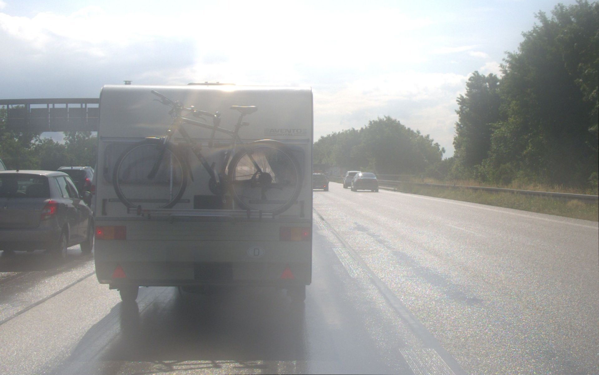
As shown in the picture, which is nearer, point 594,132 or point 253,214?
point 253,214

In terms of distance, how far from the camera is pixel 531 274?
15.7 metres

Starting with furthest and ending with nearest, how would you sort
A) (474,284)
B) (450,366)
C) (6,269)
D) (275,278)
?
(6,269)
(474,284)
(275,278)
(450,366)

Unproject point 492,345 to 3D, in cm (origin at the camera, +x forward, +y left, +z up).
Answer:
(944, -172, -142)

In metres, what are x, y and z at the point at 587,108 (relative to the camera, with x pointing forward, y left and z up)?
(51.67, -14.02, 3.61)

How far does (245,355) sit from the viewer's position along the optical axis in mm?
10238

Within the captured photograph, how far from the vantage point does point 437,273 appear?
16.0 meters

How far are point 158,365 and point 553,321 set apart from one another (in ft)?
15.0

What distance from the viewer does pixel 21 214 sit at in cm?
1645

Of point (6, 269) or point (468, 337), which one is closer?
point (468, 337)

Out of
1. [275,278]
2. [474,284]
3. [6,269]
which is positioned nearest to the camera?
[275,278]

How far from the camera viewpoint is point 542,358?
28.7 ft

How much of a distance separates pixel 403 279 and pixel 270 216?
17.4 feet

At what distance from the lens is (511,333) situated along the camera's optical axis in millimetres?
9934

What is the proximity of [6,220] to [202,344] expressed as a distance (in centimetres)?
804

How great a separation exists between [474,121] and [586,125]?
2740cm

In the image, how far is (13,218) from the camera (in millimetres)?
16434

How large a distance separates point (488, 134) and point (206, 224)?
2719 inches

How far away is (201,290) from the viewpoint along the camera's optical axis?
10.7 meters

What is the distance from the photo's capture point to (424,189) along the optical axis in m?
78.8

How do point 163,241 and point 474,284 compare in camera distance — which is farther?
point 474,284

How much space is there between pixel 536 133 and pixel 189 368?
2265 inches

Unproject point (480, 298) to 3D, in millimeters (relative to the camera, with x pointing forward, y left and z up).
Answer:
(12811, -2193, -1361)
